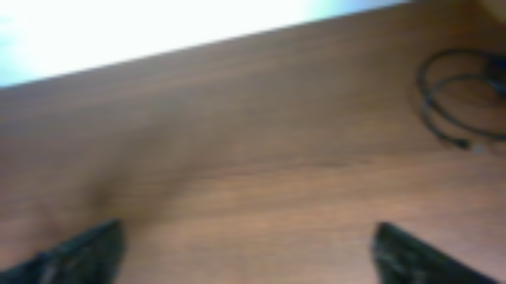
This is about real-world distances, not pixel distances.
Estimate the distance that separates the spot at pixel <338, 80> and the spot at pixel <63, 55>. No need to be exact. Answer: 72 centimetres
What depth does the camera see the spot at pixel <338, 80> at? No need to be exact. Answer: 55 centimetres
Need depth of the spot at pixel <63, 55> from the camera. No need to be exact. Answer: 69 centimetres
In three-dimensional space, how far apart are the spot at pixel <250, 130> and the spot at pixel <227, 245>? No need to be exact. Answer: 22 centimetres
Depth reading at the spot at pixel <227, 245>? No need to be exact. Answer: 41 centimetres
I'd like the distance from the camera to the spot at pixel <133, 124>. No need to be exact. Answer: 59 centimetres
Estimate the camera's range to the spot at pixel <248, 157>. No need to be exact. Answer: 49 centimetres
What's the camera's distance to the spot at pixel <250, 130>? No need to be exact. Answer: 52 centimetres
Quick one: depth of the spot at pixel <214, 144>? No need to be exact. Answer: 52 centimetres
